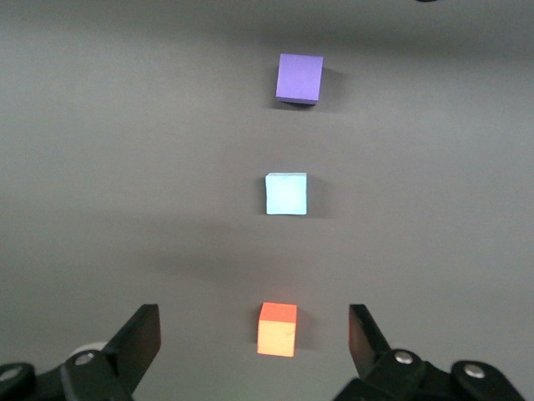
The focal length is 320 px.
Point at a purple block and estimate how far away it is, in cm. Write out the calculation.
Pixel: (299, 78)
Opposite edges: (278, 76), (320, 81)
Span in the image = √((320 − 278)² + (81 − 76)²) = 42 px
Actual span ≈ 6.1 cm
Distance from the camera = focal length × actual span ÷ span in the image = 320 × 6.1 ÷ 42 = 46.5 cm
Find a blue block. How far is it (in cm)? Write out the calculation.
Pixel: (286, 192)
Opposite edges: (285, 173), (285, 215)
Span in the image = 215 − 173 = 42 px
Actual span ≈ 6.4 cm
Distance from the camera = focal length × actual span ÷ span in the image = 320 × 6.4 ÷ 42 = 48.8 cm
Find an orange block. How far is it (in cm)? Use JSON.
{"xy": [277, 328], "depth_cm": 53.7}
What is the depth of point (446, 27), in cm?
48.5
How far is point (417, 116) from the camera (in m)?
0.510
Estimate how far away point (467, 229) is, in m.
0.533
